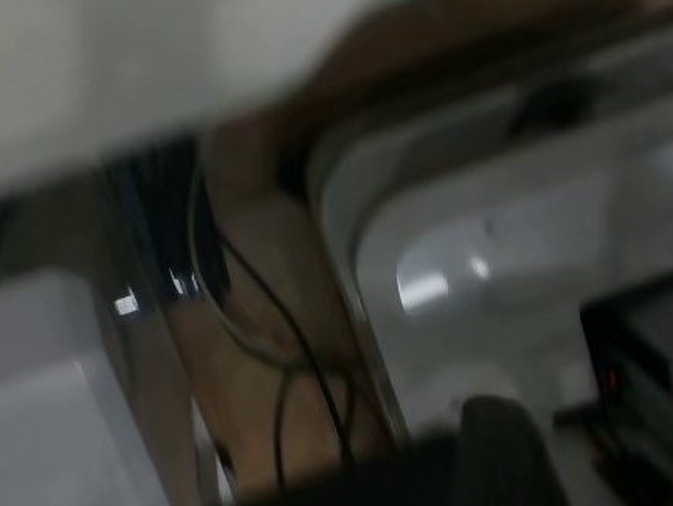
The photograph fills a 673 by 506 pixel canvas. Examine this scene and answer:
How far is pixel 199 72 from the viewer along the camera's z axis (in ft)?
1.290

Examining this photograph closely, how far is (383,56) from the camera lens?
35.88 inches

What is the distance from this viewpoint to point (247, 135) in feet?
3.007

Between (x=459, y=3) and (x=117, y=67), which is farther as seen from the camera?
(x=459, y=3)

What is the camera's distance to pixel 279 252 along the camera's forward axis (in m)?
0.968

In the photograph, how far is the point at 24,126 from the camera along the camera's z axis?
1.266 feet

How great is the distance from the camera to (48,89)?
38.3cm

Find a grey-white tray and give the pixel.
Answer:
[528, 216]

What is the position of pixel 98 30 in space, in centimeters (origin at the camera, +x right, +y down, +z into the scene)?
(-9.6, -9.0, 37.9)

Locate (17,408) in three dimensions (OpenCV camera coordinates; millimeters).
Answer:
(-161, 79, 477)

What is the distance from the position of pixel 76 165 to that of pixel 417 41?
57.2 cm

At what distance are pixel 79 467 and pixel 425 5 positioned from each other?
578 mm

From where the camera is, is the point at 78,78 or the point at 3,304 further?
the point at 3,304

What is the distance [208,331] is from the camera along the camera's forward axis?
1003 millimetres

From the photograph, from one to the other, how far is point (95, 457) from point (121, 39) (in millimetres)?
226

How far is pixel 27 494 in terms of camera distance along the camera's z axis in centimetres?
49.0

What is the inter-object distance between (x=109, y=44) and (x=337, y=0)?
0.095 meters

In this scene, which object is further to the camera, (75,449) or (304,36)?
(75,449)
